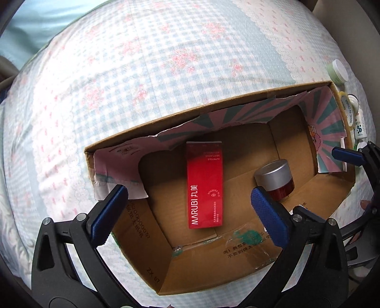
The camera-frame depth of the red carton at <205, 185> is 157 mm.
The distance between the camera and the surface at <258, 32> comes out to 222 mm.
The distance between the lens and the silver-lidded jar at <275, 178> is 158 mm.
